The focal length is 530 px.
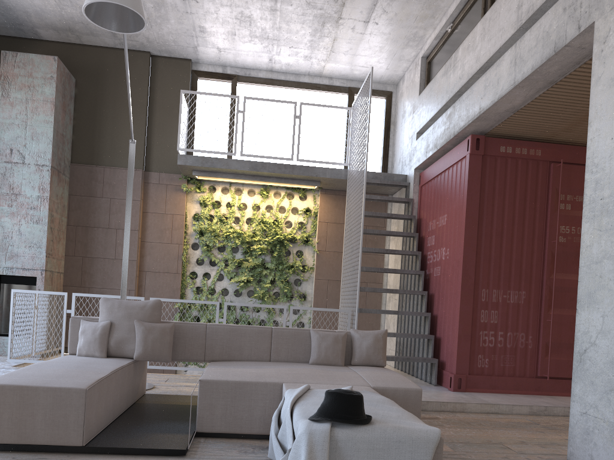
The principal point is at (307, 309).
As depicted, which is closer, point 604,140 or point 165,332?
point 604,140

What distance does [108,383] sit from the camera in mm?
3794

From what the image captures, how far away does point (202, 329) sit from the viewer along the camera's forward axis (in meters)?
4.95

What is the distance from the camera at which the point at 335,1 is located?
7.05m

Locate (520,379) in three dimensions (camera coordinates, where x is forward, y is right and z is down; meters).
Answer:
(6.41, 2.60, 0.86)

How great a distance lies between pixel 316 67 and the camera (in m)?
9.04

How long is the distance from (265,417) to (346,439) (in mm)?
1583

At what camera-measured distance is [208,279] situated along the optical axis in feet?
30.8

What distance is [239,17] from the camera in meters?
7.60

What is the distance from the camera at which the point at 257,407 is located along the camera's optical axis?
12.7 feet

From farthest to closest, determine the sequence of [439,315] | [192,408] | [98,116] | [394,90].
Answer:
[394,90]
[98,116]
[439,315]
[192,408]

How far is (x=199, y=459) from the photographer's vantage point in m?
3.35

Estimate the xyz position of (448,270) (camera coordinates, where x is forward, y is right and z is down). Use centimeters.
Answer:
(681, 183, -50)

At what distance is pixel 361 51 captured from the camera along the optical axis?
27.5ft

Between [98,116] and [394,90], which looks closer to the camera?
[98,116]

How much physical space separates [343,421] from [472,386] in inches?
172

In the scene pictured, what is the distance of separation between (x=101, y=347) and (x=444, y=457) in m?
3.01

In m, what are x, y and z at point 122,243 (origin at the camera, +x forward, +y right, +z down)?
(8.78, -3.09, -1.10)

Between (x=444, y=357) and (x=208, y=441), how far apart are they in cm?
388

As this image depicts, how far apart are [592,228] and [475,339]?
9.13ft

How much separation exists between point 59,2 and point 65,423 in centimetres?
691

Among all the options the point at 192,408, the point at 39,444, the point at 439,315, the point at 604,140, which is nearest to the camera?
the point at 39,444

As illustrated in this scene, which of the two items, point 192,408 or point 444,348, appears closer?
point 192,408
